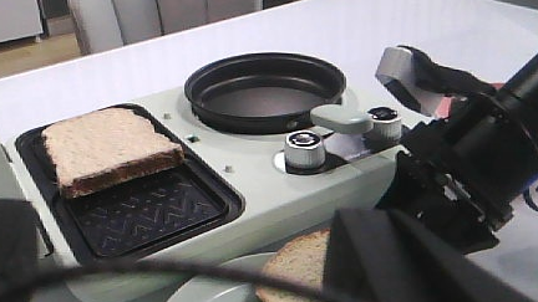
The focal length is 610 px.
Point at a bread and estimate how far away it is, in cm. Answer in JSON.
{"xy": [102, 148], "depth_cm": 53.9}
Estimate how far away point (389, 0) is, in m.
1.088
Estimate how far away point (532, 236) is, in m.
0.497
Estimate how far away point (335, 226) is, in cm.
10.9
